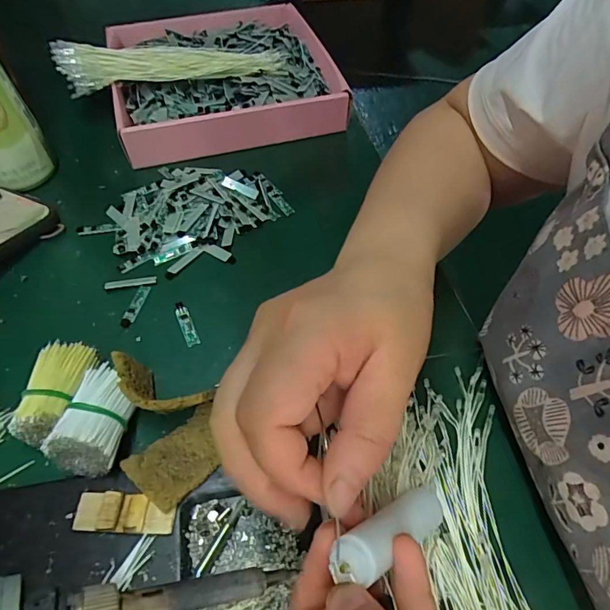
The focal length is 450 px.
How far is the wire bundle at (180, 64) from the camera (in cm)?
43.5
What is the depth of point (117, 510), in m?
0.226
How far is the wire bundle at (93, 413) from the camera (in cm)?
25.0
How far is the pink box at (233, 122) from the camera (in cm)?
47.4
